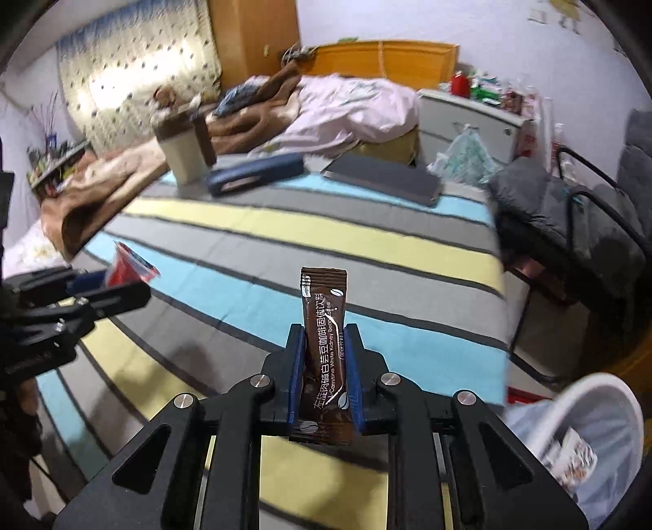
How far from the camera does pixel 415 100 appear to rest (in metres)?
0.771

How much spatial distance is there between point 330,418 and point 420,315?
0.375ft

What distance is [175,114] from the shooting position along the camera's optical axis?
0.293 metres

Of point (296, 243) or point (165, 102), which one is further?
point (165, 102)

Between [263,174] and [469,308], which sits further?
[263,174]

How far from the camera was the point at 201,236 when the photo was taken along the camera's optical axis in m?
0.271

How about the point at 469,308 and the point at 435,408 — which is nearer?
the point at 435,408

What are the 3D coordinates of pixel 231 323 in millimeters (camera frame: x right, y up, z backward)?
(-70, -41, -188)

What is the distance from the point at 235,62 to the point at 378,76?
1.283 m

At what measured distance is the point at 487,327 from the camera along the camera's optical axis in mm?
161

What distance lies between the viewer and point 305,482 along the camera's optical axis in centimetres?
10.7

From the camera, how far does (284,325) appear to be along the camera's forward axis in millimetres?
184

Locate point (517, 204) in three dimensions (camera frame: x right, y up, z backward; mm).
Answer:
(412, 140, -391)

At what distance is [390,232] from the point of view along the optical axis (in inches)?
9.69

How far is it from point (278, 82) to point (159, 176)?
1.003 meters

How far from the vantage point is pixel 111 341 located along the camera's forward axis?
0.177 meters

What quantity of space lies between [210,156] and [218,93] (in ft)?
7.846

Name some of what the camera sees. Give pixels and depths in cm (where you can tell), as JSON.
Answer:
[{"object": "white trash bin", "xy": [603, 391]}, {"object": "brown coffee sachet", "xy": [324, 310], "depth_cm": 12.3}, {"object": "cup", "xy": [128, 265], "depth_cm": 12.7}]
